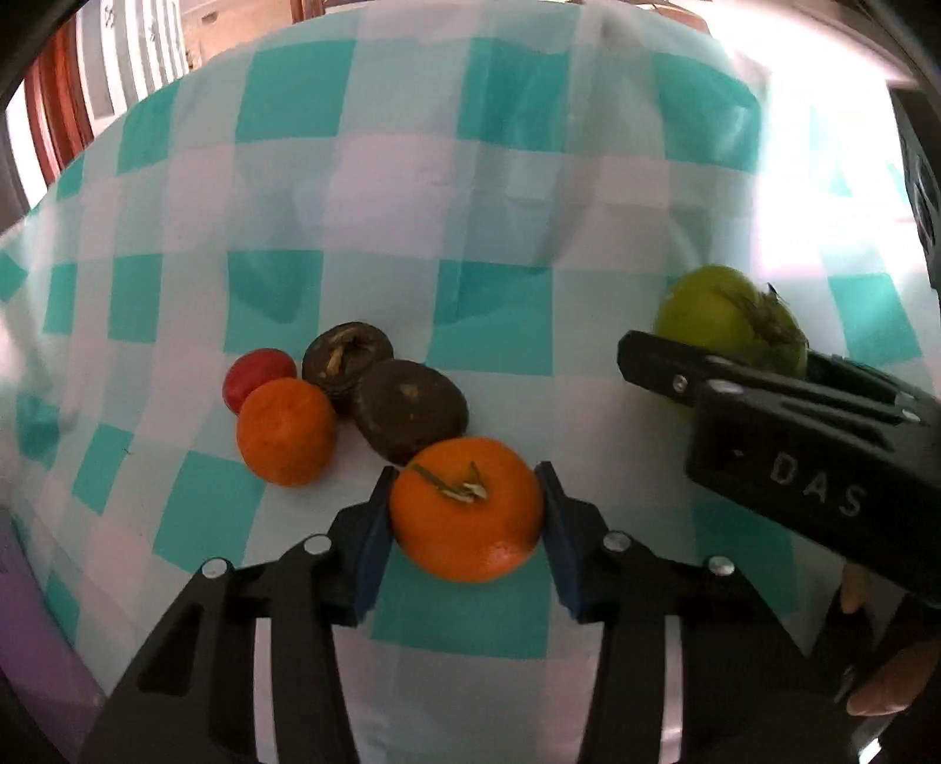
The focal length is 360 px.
The green fruit near (772, 335) is the target. Which way does the orange near (465, 505) have to move in the image to reach it, right or left?
A) left B) right
Answer: B) right
To place the orange near (465, 505) at the green fruit near (772, 335), would a person move it down or up in the picture?
A) up B) down
Answer: A) up
Pick the orange near (465, 505) as your reference: is the small red fruit near (266, 364) to the left or to the right in the frame?
A) left B) right
Answer: A) left
